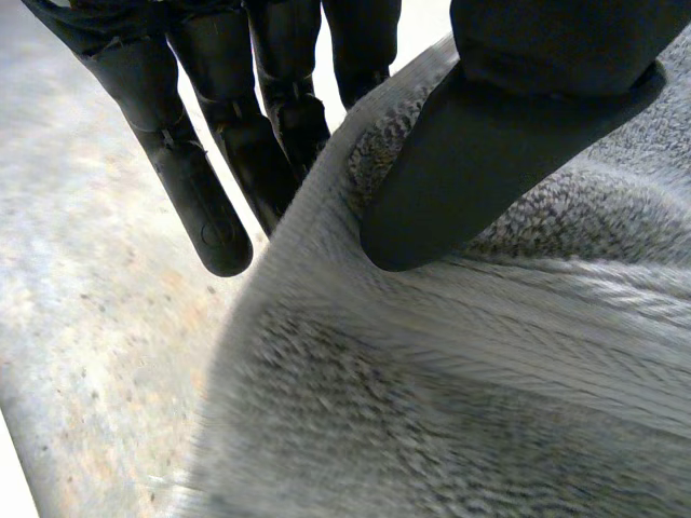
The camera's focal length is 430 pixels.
What's the distance from my viewpoint to the point at <167, 263> in cm? Digits only.
61.2
Any idea how far the point at <16, 147> is from the point at <181, 237> in cm? Digits only.
38.1
Can you tell me whether the point at <181, 237> or the point at <140, 384> is closer to the camera?
point at <140, 384>
whats closer to the camera the point at <16, 147> or the point at <129, 498>
point at <129, 498>
I'd like the distance from the camera to the point at <132, 405>. Report lengths in cm. Digits only.
53.0
